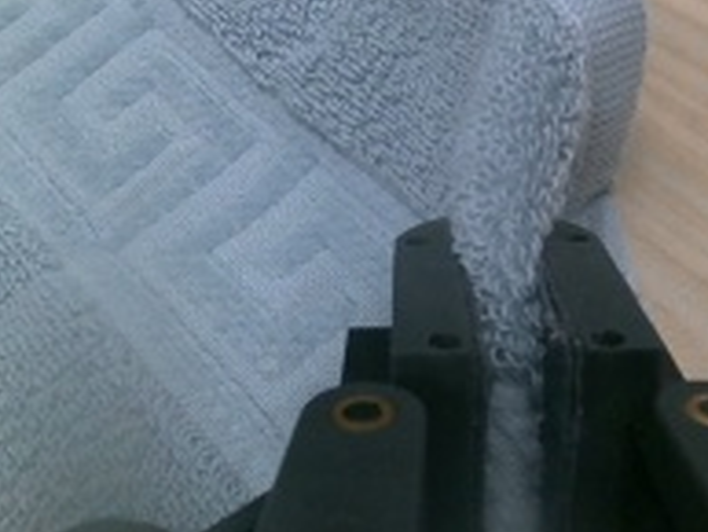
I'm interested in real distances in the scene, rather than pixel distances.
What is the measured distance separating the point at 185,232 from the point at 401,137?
40mm

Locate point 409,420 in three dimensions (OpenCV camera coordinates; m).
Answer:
(0.005, 0.013, 0.070)

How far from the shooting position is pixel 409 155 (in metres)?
0.129

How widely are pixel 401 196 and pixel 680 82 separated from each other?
0.171 ft

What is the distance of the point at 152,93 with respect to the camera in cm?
16.3

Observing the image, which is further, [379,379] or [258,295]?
[258,295]

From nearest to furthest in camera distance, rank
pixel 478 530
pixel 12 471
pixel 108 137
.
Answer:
pixel 478 530, pixel 12 471, pixel 108 137

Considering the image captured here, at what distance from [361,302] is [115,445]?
3.9 centimetres

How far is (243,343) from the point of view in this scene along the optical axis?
0.118 metres

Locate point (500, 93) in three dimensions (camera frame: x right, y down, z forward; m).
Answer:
(0.020, -0.024, 0.107)

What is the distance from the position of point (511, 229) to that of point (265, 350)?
4.1 cm

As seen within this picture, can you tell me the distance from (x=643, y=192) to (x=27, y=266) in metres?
0.101

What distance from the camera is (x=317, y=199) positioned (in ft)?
0.441

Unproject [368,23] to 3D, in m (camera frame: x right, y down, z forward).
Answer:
(0.003, -0.044, 0.145)

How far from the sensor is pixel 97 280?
13.3 centimetres

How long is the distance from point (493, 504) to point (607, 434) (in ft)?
0.057

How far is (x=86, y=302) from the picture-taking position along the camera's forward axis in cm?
13.1

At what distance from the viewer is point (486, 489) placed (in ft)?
0.284

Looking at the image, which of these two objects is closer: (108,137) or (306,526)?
(306,526)

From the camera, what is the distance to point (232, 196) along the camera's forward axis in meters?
0.140

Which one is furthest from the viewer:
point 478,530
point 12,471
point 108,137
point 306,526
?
point 108,137

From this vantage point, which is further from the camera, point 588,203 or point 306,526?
point 588,203

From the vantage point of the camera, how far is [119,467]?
109mm
